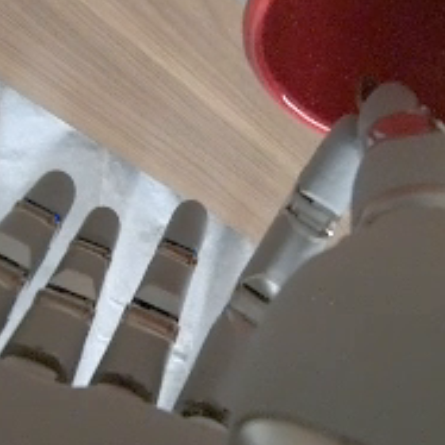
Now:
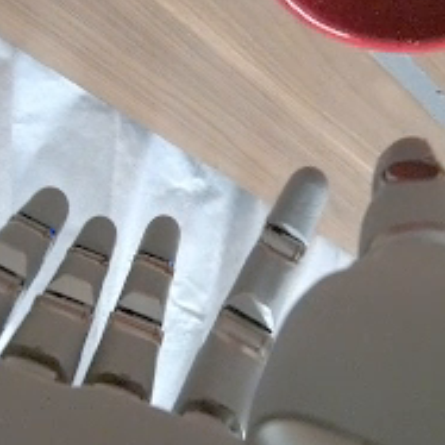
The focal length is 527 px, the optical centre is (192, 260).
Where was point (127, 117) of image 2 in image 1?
[115, 155]
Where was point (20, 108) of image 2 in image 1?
[5, 143]
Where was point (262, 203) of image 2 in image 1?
[249, 241]
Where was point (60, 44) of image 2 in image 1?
[48, 84]
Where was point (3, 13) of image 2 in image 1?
out of view
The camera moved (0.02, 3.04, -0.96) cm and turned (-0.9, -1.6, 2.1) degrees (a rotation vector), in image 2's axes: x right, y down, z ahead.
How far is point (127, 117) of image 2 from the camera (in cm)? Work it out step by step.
Same point in image 1: (115, 155)
Lens distortion: small, but non-square pixels can throw off triangulation
Depth ≈ 53.0 cm
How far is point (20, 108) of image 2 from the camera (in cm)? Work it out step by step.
Same point in image 1: (5, 143)
Lens distortion: small, but non-square pixels can throw off triangulation
Depth ≈ 45.6 cm
